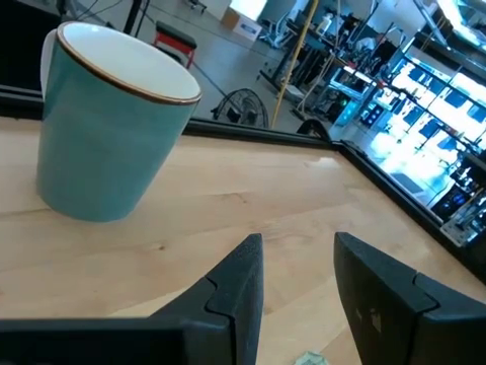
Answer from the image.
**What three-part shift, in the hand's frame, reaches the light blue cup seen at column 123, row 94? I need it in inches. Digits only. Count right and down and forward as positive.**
-3.7, -1.6, 4.0

